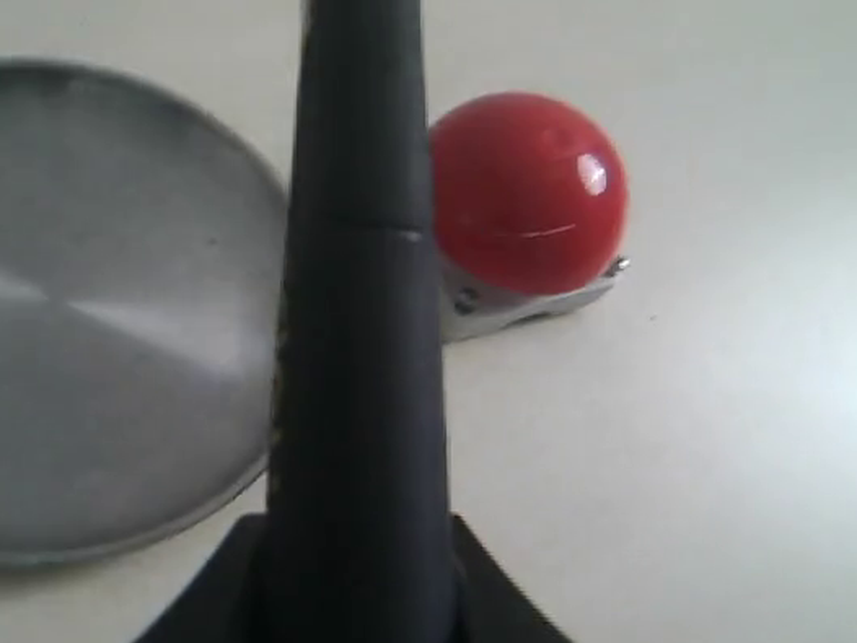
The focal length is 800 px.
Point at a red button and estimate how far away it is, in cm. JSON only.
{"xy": [525, 186], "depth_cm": 29.9}
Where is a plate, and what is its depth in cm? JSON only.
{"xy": [25, 311], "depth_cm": 30.2}
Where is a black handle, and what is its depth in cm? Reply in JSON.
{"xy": [360, 326], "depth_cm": 9.7}
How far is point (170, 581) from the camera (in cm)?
27.9
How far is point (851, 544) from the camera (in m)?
0.357
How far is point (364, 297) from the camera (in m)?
0.098
